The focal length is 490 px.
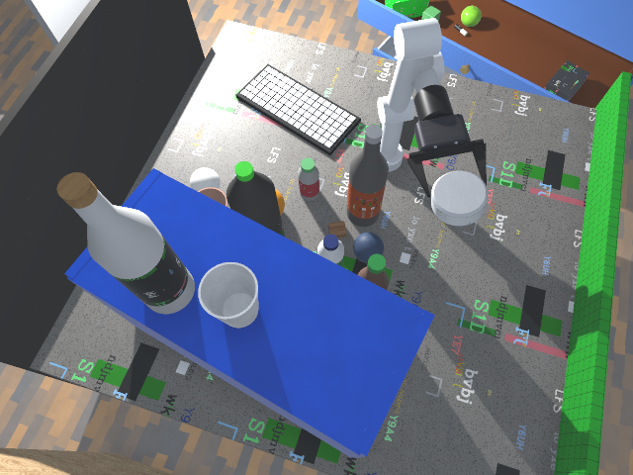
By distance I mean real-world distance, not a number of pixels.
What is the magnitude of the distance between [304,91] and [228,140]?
230 mm

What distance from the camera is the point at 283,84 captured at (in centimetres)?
126.1

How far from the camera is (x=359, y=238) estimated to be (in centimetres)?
102.9

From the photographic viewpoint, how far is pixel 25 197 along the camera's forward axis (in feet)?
3.344

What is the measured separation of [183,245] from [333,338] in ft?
0.903

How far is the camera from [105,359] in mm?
996

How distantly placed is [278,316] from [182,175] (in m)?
0.588

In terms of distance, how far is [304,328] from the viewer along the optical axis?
0.709 m

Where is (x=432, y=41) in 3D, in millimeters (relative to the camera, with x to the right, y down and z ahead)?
(186, -315, 778)

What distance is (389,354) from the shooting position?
68.9cm

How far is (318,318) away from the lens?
2.343 ft

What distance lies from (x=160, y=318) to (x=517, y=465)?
69.3 centimetres

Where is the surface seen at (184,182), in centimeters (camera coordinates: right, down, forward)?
(-31.1, -13.0, 116.5)

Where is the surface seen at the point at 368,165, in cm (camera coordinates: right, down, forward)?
(9.7, -13.4, 90.8)

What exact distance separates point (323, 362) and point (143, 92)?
3.158 ft

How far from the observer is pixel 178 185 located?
814mm

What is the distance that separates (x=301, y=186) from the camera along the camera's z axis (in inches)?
43.02

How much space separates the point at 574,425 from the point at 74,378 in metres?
0.948

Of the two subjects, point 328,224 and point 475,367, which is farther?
point 328,224
